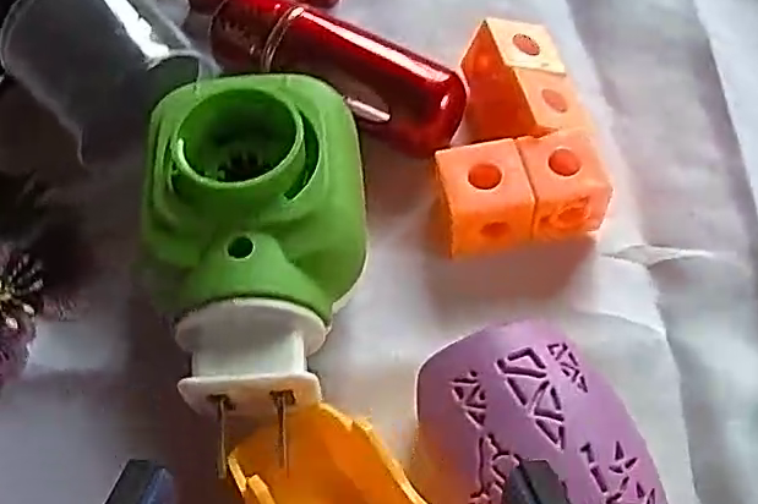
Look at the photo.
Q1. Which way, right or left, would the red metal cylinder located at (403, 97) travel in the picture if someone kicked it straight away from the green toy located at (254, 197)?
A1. right

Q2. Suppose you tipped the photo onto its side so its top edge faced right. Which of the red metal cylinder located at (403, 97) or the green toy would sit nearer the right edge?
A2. the red metal cylinder

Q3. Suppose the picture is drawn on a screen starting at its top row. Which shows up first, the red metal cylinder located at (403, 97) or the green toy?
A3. the red metal cylinder

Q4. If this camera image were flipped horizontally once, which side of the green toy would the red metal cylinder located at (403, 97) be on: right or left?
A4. left

